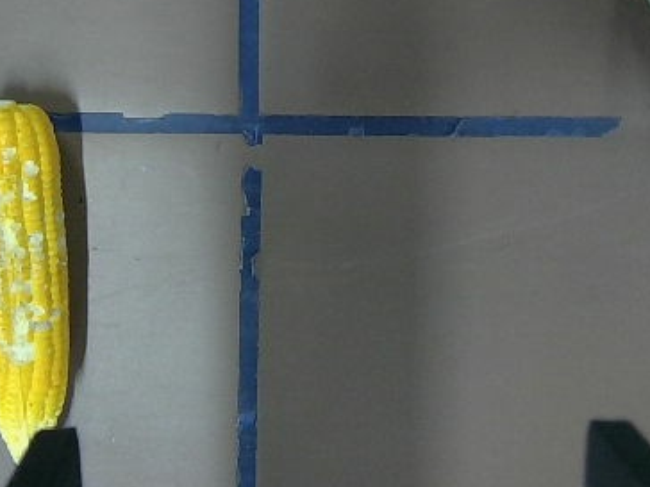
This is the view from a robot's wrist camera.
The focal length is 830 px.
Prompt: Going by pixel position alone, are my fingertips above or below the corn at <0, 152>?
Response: In the picture, the fingertips are below the corn at <0, 152>.

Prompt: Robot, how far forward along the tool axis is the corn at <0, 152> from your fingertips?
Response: It's 0.211 meters.

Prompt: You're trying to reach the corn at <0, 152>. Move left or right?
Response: I'm going with left.

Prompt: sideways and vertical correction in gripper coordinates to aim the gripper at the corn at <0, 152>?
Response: Move the gripper 0.130 meters left and 0.032 meters up.

